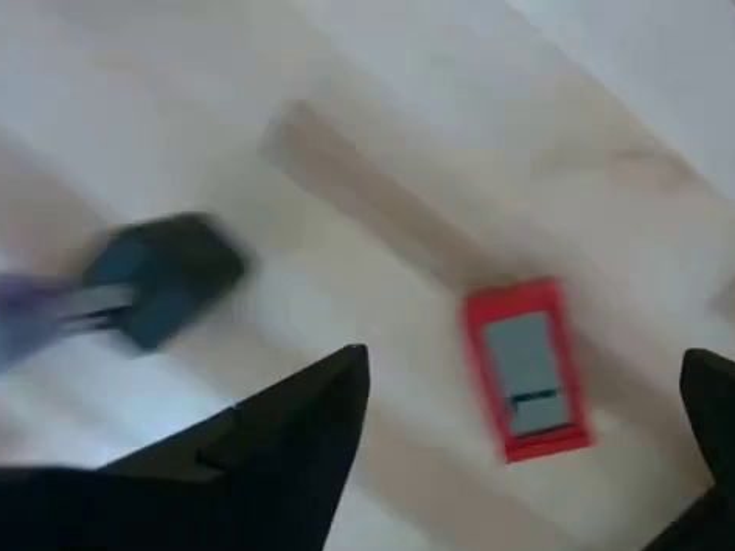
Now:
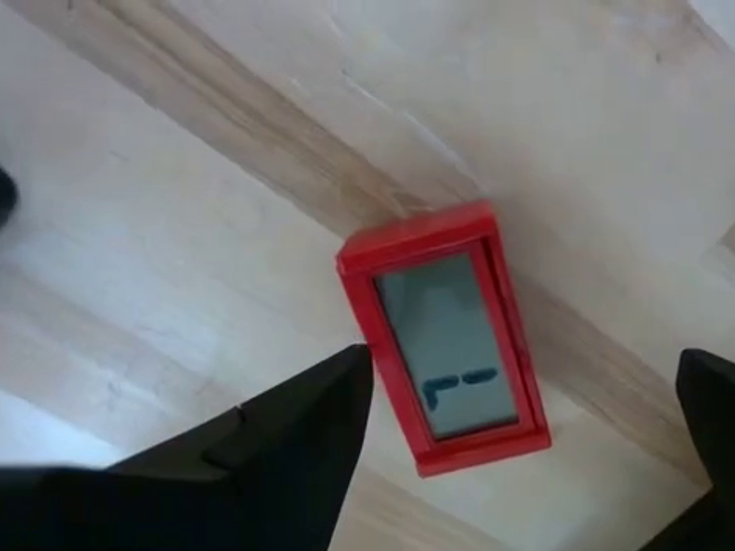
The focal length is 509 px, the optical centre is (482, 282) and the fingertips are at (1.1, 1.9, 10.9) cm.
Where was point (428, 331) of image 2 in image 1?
[514, 362]
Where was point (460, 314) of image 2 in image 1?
[534, 351]
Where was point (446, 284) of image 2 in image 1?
[526, 331]
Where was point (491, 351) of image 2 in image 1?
[555, 377]
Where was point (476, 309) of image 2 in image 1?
[546, 348]
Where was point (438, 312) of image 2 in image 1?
[521, 350]
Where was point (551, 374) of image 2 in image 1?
[595, 396]
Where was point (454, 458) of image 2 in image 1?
[527, 450]
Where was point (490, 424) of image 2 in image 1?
[551, 428]
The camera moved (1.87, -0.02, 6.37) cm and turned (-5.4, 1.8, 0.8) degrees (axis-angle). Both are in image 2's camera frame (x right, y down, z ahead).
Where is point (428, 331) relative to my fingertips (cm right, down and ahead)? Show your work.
In image 1: (514, 362)
Lens distortion: small
Corrected for the turn = (514, 362) rotated by (5.4, -1.8, -0.8) degrees = (498, 313)
Shift in x = 498 - 428 = 70 px
Pixels from centre = 498 - 482 = 16 px
Depth = (focal length · move right - pixels from centre · move ahead) / shift = (509 · 1.87 - 16 · 6.37) / 70 = (951.83 - 101.92) / 70 = 849.91 / 70 = 12.1 cm
Right of the camera = (x - centre x) · depth / focal length = (428 - 482) · 12.1 / 509 = -1.3 cm
Down from the camera = (y - centre y) · depth / focal length = (331 - 282) · 12.1 / 509 = 1.2 cm
From the fingertips = (right, down, depth) - fingertips = (-1.3, 1.2, 12.1) - (1.1, 1.9, 10.9) = (-2.4, -0.7, 1.2) cm
Between the fingers? maybe
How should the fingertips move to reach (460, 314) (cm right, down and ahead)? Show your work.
In image 1: (534, 351)
Lens distortion: small
Corrected for the turn = (534, 351) rotated by (5.4, -1.8, -0.8) degrees = (518, 302)
Shift in x = 518 - 460 = 58 px
Pixels from centre = 518 - 482 = 36 px
Depth = (focal length · move right - pixels from centre · move ahead) / shift = (509 · 1.87 - 36 · 6.37) / 58 = (951.83 - 229.32) / 58 = 722.51 / 58 = 12.5 cm
Right of the camera = (x - centre x) · depth / focal length = (460 - 482) · 12.5 / 509 = -0.5 cm
Down from the camera = (y - centre y) · depth / focal length = (314 - 282) · 12.5 / 509 = 0.8 cm
From the fingertips = (right, down, depth) - fingertips = (-0.5, 0.8, 12.5) - (1.1, 1.9, 10.9) = (-1.6, -1.1, 1.6) cm
Between the fingers? no
